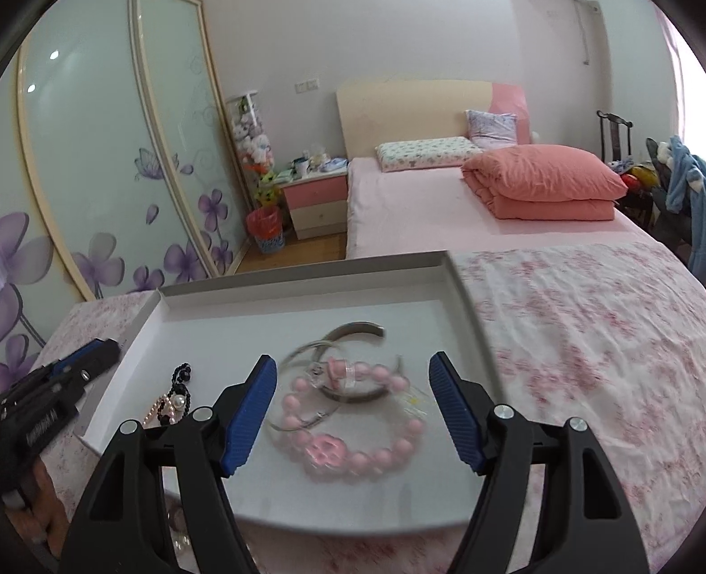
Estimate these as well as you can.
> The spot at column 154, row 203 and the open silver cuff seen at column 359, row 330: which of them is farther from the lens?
the spot at column 154, row 203
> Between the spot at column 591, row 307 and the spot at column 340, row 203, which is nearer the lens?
the spot at column 591, row 307
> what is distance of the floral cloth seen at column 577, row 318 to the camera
roughly 18.2 cm
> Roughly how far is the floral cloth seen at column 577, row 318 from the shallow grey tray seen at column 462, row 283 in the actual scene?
roughly 11.8 cm
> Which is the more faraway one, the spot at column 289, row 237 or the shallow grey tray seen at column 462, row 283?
the spot at column 289, row 237
